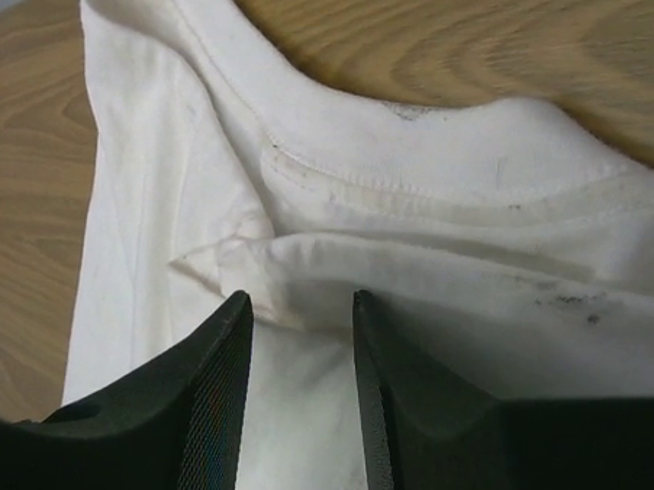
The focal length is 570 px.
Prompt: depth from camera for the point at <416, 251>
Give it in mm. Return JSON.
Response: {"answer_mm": 132}

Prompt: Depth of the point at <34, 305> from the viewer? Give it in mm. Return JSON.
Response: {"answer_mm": 348}

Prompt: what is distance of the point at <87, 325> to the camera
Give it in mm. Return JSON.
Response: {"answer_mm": 272}

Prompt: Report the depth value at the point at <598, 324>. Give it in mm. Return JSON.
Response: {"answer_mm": 108}

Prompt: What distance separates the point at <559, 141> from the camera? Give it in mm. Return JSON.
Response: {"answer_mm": 110}

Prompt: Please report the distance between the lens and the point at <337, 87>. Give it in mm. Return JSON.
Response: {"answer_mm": 156}

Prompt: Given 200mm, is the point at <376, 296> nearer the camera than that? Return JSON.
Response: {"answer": true}

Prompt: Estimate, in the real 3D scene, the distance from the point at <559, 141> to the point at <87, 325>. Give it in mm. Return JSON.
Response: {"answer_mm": 235}

